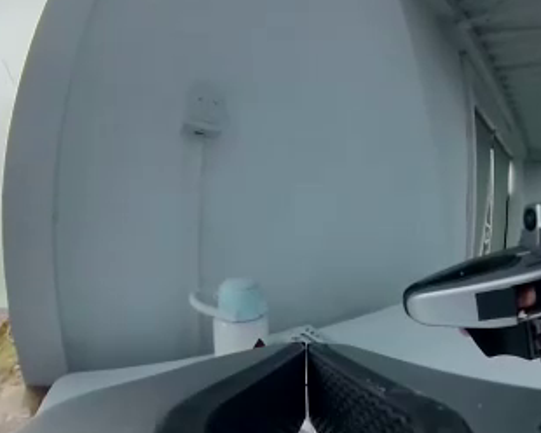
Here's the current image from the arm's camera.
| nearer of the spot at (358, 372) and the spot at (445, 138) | The spot at (358, 372) |
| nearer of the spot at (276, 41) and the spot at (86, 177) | The spot at (86, 177) |
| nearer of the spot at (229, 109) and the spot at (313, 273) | The spot at (229, 109) |
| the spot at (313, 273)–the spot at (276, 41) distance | 67 cm |
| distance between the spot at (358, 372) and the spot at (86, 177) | 54 cm |
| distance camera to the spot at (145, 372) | 42 cm |
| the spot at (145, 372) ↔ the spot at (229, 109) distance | 58 cm |
